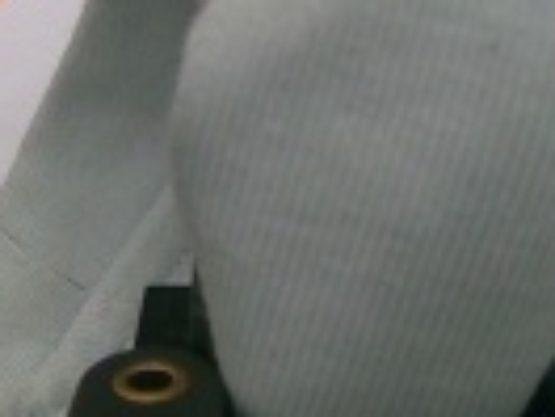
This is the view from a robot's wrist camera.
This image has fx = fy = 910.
Question: What is the direct line distance between the point at column 229, row 208 and the point at column 60, row 10 in cm? Just the number.
Answer: 31.3

Question: Along the viewing direction, how far away is the ribbed knit cloth at column 435, row 103 in cm? Just the number.
Answer: 7.0

Question: Between the point at column 60, row 10 and the point at column 229, row 208, which is at greater depth?
Answer: point at column 60, row 10

Question: So is the point at column 174, row 347 further from the camera than 20 cm, would you say? (yes/no)
Answer: No

Question: what depth is the point at column 531, row 136 at
Use cm. Just the number.
Answer: 7.0

